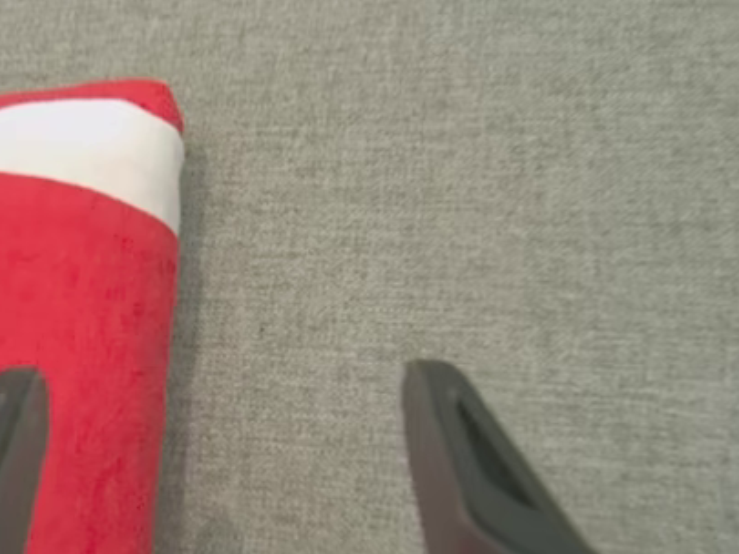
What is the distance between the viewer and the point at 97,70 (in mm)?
205

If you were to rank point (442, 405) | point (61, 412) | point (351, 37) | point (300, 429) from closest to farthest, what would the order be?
point (442, 405) → point (61, 412) → point (300, 429) → point (351, 37)

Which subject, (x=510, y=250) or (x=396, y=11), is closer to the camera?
(x=510, y=250)

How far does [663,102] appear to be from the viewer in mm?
186

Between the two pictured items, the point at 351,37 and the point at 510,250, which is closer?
the point at 510,250

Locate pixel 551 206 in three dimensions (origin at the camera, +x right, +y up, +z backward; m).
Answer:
(0.033, 0.013, -0.178)

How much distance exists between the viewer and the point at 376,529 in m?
0.155

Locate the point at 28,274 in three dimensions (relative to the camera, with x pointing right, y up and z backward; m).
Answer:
(-0.058, 0.001, -0.147)

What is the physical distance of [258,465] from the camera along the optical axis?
161mm

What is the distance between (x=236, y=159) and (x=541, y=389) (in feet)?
0.253

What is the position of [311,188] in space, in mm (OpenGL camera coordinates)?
(-12, 18, -184)

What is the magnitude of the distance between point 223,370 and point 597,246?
72mm

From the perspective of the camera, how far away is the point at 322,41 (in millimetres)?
201

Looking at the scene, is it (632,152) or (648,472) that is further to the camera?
(632,152)

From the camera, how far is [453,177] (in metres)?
0.182

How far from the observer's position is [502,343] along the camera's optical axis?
0.167 m

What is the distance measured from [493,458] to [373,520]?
6.8 centimetres

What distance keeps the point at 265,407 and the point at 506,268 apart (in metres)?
0.051

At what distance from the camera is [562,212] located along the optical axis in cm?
17.7

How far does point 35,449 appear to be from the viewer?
94 millimetres

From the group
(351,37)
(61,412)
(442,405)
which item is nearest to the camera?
(442,405)

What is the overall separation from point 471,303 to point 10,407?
0.319 ft
